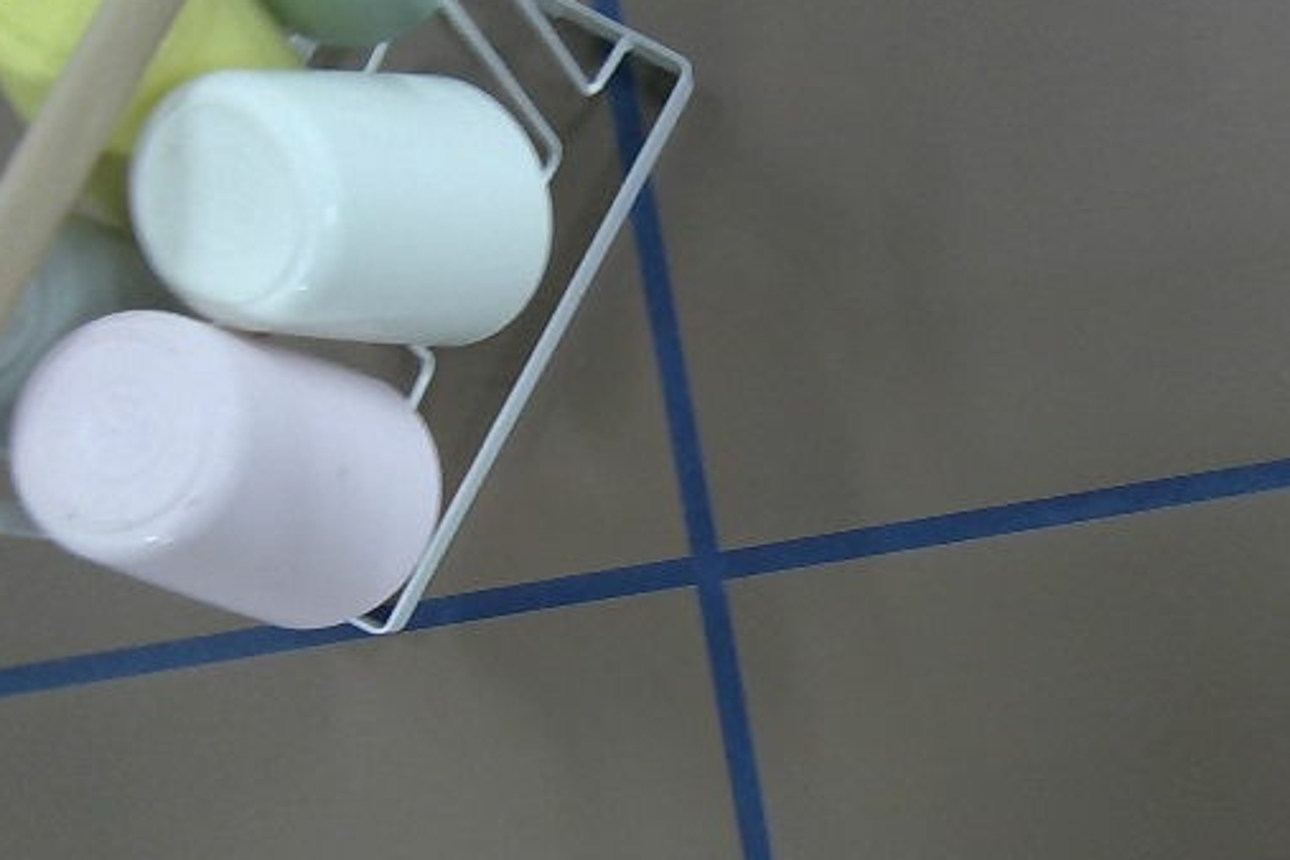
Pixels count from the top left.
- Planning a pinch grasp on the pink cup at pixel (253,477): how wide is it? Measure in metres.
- 0.061 m
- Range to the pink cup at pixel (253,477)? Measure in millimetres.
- 259 mm
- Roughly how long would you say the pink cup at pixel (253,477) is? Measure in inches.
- 3.9 in
